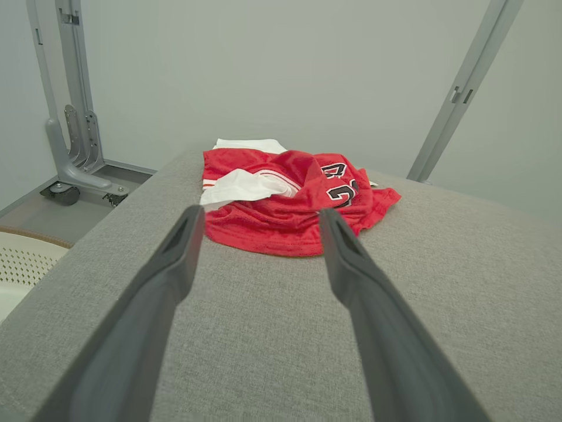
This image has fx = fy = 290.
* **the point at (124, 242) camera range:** 28.0 centimeters
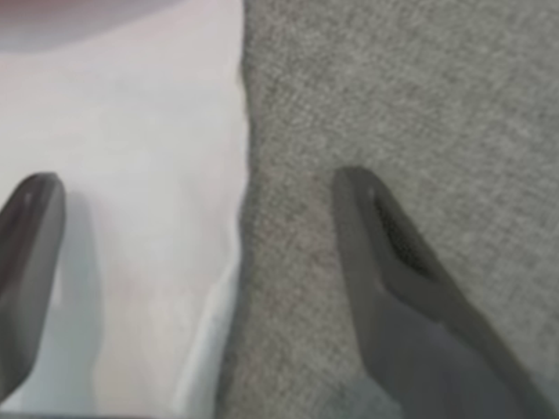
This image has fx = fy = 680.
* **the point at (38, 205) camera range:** 9.1 centimeters
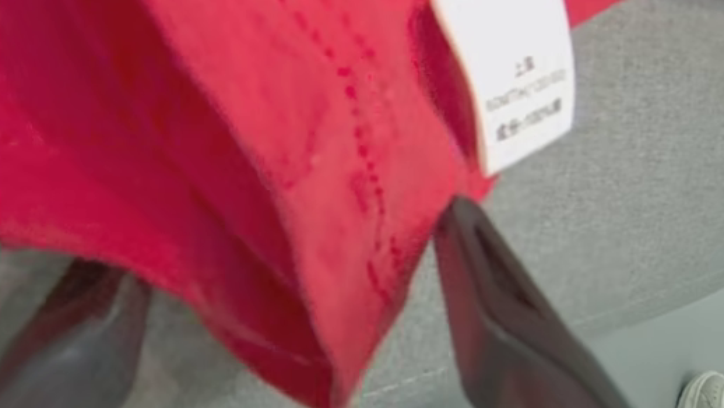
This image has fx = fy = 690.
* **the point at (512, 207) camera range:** 17.2 centimeters
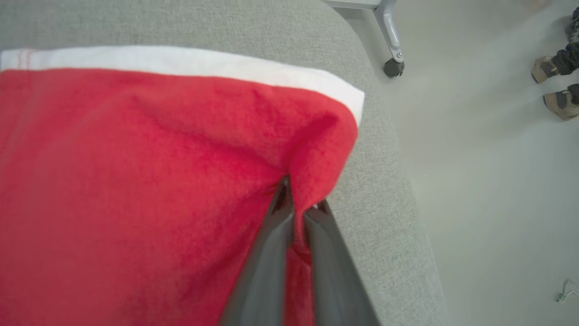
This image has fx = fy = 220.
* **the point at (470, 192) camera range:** 69.1 centimeters
